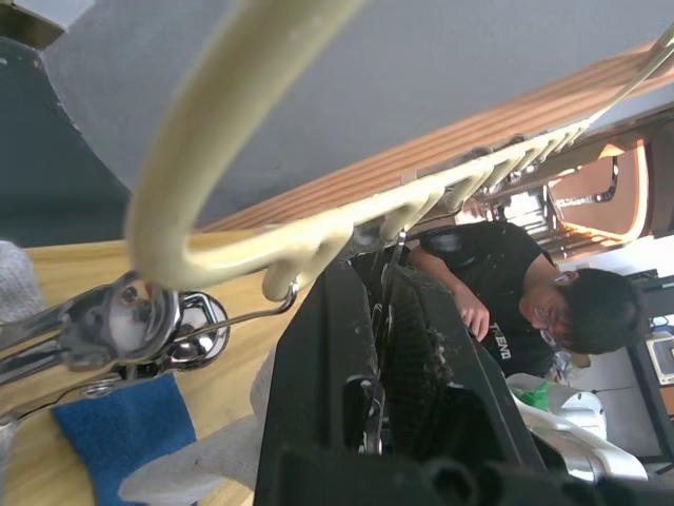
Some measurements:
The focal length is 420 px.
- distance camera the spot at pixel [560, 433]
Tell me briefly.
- The spot at pixel [560, 433] sits about 17.2 cm away.
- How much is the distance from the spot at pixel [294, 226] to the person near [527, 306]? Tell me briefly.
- Close to 99.7 cm.
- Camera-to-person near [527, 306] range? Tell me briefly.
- Estimated at 95.5 cm.
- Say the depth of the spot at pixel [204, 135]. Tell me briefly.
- Its depth is about 5.3 cm.
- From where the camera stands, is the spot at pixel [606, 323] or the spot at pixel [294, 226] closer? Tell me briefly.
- It looks like the spot at pixel [294, 226] is nearer.
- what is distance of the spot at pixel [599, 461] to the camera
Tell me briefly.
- I'd say 15.5 cm.
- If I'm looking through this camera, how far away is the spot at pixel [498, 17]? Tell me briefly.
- I'd say 62.1 cm.
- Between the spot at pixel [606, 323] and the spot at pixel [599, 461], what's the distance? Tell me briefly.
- 79.8 cm or so.
